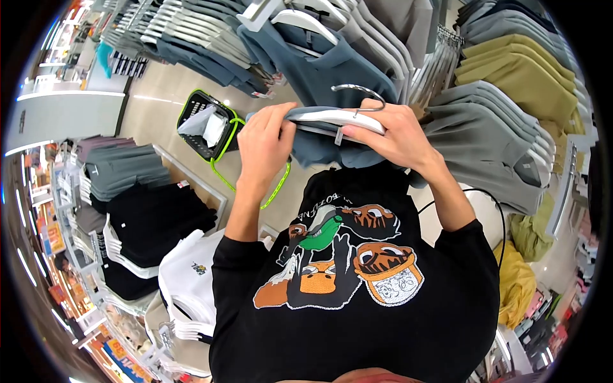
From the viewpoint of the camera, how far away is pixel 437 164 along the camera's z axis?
0.24 meters

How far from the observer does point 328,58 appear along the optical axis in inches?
12.87

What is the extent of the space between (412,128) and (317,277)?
0.23 m

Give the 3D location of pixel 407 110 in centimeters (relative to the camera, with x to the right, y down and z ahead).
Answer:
(13.9, -10.8, 22.3)

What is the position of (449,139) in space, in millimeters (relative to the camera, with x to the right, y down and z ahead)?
(469, -166, 490)

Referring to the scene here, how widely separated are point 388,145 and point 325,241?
182 mm

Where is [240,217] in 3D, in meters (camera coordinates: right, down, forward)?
(-0.113, 0.046, 0.336)

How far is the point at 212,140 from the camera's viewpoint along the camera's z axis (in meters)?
1.25

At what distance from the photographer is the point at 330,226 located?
1.108 feet

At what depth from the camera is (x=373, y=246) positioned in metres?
0.27

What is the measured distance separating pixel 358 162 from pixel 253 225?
234 millimetres

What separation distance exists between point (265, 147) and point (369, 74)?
9.97 inches

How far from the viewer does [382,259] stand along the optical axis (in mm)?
238

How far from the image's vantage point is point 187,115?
1.17 metres

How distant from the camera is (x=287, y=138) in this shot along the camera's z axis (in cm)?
29.7

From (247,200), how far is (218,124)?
1122mm

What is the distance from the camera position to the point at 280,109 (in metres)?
0.28
